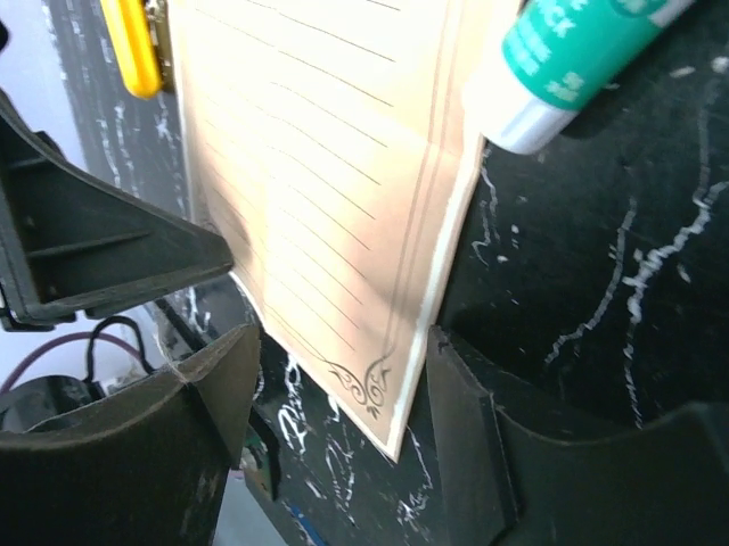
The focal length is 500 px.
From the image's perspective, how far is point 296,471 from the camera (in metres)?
0.301

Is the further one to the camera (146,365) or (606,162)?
(146,365)

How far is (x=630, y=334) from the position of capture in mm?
105

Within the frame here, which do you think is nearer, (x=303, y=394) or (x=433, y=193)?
(x=433, y=193)

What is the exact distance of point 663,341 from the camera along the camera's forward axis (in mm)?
99

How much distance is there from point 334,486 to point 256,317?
0.324 ft

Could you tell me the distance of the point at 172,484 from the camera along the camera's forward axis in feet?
0.265

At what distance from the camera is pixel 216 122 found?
0.741ft

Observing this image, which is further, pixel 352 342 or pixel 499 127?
pixel 352 342

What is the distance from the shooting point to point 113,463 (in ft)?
0.203

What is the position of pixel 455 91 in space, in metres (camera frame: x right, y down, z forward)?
(0.022, -0.043, 0.118)

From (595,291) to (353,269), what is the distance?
8.8 cm

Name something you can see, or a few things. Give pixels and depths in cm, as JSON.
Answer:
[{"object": "black marbled table", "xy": [679, 262], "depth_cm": 9.2}, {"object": "green-and-white glue stick", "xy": [565, 57], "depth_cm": 7.9}]

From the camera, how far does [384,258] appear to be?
16.1 centimetres

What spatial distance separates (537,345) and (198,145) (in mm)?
198

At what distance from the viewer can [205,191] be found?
26.3 cm

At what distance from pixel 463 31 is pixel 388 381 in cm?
11.9

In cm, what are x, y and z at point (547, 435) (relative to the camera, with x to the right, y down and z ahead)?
(2.3, 2.1, 6.3)
